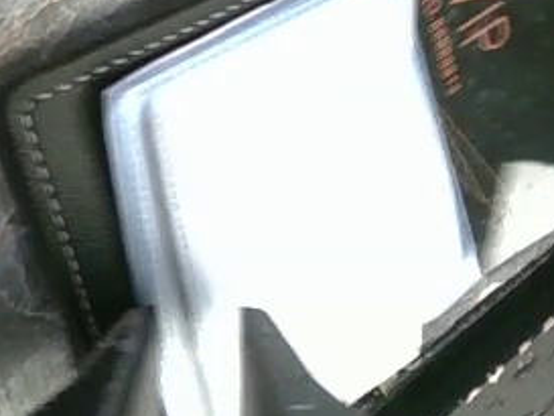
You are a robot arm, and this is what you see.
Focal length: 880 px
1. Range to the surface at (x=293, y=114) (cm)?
15.0
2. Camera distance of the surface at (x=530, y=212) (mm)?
220
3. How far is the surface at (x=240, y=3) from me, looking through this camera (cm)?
13.7
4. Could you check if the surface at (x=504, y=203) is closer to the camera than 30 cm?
yes
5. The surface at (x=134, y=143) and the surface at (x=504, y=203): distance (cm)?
11.1
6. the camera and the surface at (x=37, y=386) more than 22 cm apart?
no
